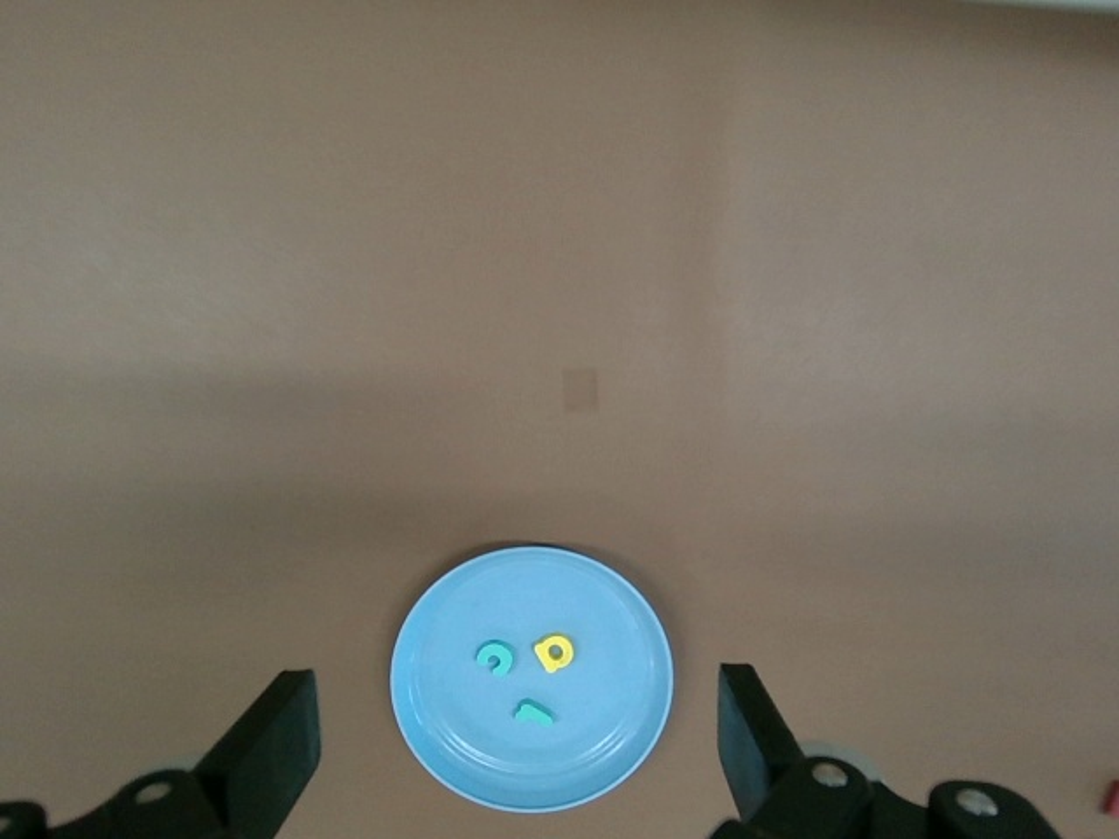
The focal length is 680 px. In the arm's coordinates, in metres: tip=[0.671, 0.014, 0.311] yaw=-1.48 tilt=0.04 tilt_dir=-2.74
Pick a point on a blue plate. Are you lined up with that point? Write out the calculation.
Blue plate: at (427, 717)
Where the gripper would land: (545, 457)
Error right in the image ≈ -0.091 m
Error up in the image ≈ -0.190 m
Image right, in the arm's axes = (cos(yaw), sin(yaw)) = (cos(-1.48), sin(-1.48)) = (0.091, -0.996)
Image up, in the arm's axes = (-sin(yaw), cos(yaw)) = (0.996, 0.091)
Move = error right · image right + error up · image up = -0.091 · (0.091, -0.996) + (-0.190) · (0.996, 0.091) = (-0.198, 0.073) m
New position = tip + move = (0.671, 0.014) + (-0.198, 0.073) = (0.473, 0.087) m
Distance to move = √((-0.198)² + 0.073²) = 0.211 m
Lined up (within 0.02 m)? 0.211 ≥ 0.02, so no
